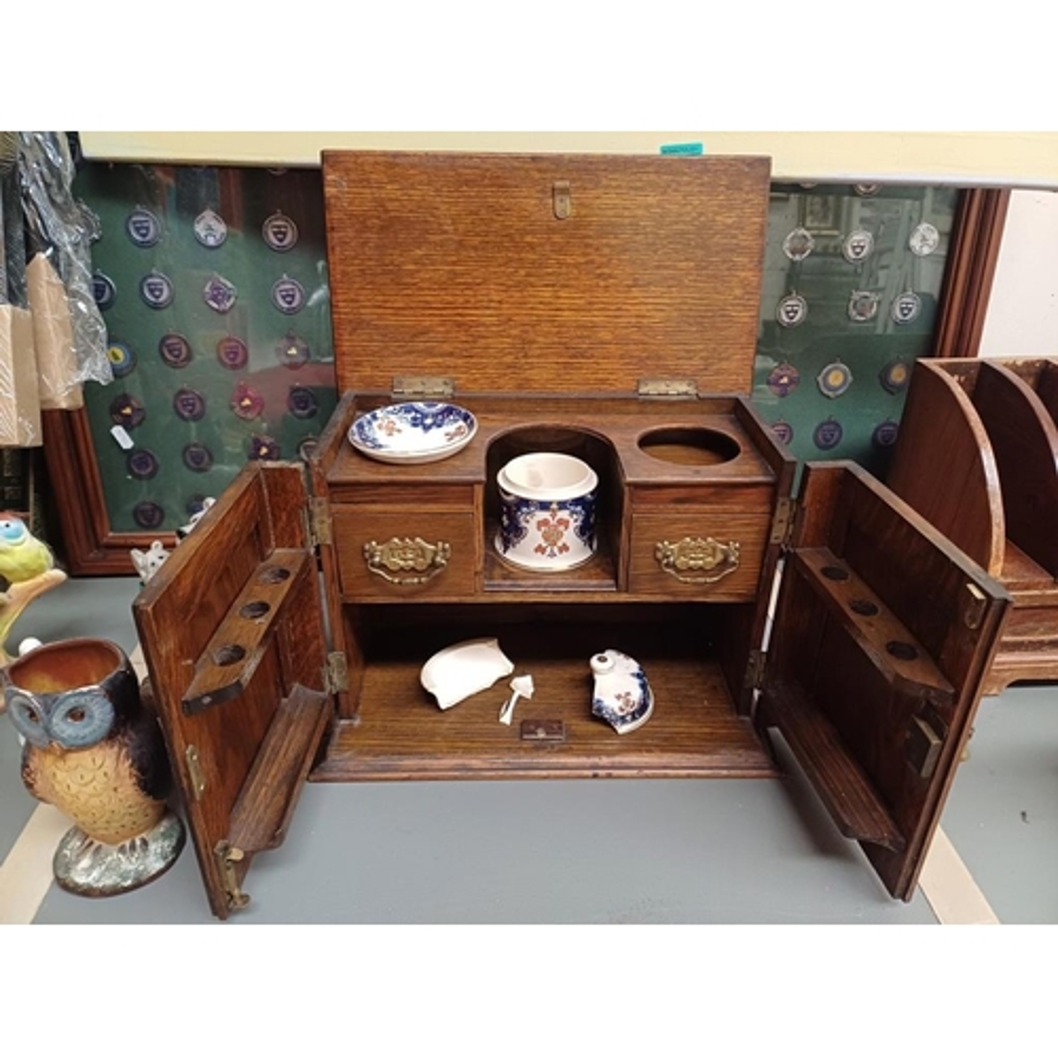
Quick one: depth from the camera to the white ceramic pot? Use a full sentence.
The depth of the white ceramic pot is 0.919 m.
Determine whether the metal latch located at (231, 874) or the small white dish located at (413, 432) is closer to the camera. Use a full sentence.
From the camera's viewpoint, the closer of the metal latch located at (231, 874) and the small white dish located at (413, 432) is the metal latch.
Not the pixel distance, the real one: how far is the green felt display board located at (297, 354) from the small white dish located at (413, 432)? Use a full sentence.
The distance separating the green felt display board located at (297, 354) and the small white dish located at (413, 432) is roughly 0.271 m.
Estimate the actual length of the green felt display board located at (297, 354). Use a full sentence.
The span of the green felt display board located at (297, 354) along its longest direction is 0.846 m.
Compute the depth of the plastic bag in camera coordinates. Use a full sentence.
The plastic bag lies at roughly 1.057 m from the camera.
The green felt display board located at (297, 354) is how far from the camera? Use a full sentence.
From the lens, the green felt display board located at (297, 354) is about 1.160 m away.
